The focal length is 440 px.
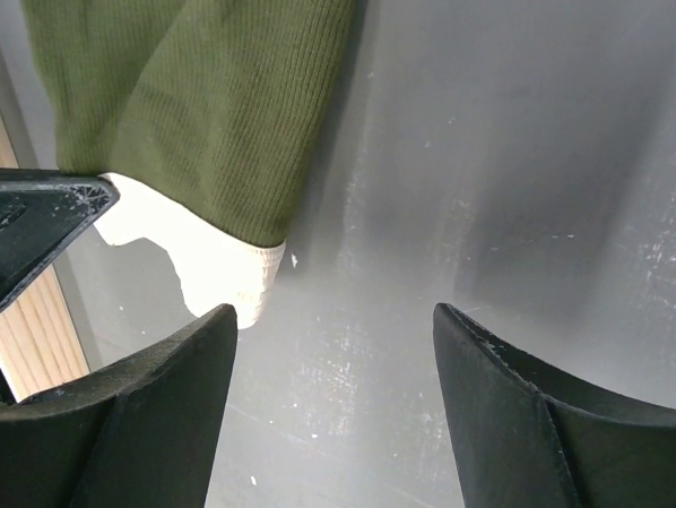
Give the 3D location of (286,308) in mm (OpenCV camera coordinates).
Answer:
(-24, 25, 207)

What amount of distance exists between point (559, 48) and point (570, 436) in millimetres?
97

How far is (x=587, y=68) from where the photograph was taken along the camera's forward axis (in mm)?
111

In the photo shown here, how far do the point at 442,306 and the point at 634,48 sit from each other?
86mm

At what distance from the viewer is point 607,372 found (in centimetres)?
14.2

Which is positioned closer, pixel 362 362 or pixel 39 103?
pixel 362 362

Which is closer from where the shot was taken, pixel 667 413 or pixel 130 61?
pixel 667 413

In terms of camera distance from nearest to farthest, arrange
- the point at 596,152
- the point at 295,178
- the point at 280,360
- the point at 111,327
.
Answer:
the point at 596,152
the point at 295,178
the point at 280,360
the point at 111,327

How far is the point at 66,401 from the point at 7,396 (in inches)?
13.35

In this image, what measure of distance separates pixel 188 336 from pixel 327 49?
0.300ft

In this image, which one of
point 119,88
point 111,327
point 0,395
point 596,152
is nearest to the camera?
point 596,152

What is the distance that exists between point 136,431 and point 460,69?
0.394ft

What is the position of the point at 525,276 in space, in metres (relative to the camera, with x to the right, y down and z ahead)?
(0.061, 0.007, 0.143)

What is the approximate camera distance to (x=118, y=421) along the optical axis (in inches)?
2.72

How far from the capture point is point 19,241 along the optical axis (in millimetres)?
194

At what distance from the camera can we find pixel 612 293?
0.430ft

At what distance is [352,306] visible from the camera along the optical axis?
18.6cm

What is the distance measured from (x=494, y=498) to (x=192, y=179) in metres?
0.144

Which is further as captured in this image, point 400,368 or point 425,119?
point 400,368

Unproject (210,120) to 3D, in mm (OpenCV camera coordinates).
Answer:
(-45, -47, 158)

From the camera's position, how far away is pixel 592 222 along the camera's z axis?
12.6cm

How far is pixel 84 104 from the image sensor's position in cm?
18.7

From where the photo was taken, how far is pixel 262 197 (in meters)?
0.158
